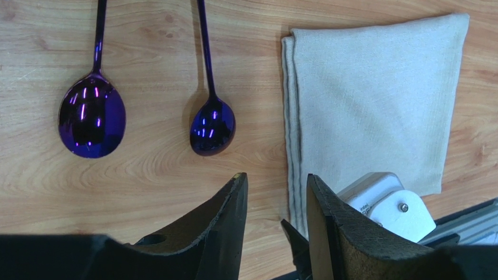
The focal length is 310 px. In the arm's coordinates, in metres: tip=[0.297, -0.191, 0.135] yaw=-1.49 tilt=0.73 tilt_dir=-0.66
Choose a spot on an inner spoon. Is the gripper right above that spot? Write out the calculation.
Inner spoon: pixel (211, 124)
Going straight down, the gripper lands at: (204, 121)
Offset right in the picture ≈ 0.006 m
Offset up in the picture ≈ -0.003 m
Picture right, in the arm's axes = (cos(yaw), sin(yaw)) = (cos(-1.49), sin(-1.49)) = (0.081, -0.997)
Picture up, in the arm's axes = (-sin(yaw), cos(yaw)) = (0.997, 0.081)
Move = offset right · picture right + offset up · picture up = 0.006 · (0.081, -0.997) + (-0.003) · (0.997, 0.081) = (-0.003, -0.006) m
Target = tip + move = (0.297, -0.191) + (-0.003, -0.006) = (0.294, -0.197) m
Distance to move = √((-0.003)² + (-0.006)²) = 0.007 m
Lined up (within 0.02 m)? 0.007 < 0.02, so yes
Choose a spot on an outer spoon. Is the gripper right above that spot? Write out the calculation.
Outer spoon: pixel (92, 113)
Going straight down, the gripper lands at: (204, 121)
Offset right in the picture ≈ -0.073 m
Offset up in the picture ≈ 0.017 m
Picture right, in the arm's axes = (cos(yaw), sin(yaw)) = (cos(-1.49), sin(-1.49)) = (0.081, -0.997)
Picture up, in the arm's axes = (-sin(yaw), cos(yaw)) = (0.997, 0.081)
Move = offset right · picture right + offset up · picture up = -0.073 · (0.081, -0.997) + 0.017 · (0.997, 0.081) = (0.011, 0.074) m
Target = tip + move = (0.297, -0.191) + (0.011, 0.074) = (0.308, -0.117) m
Distance to move = √(0.011² + 0.074²) = 0.075 m
Lined up (within 0.02 m)? 0.075 ≥ 0.02, so no
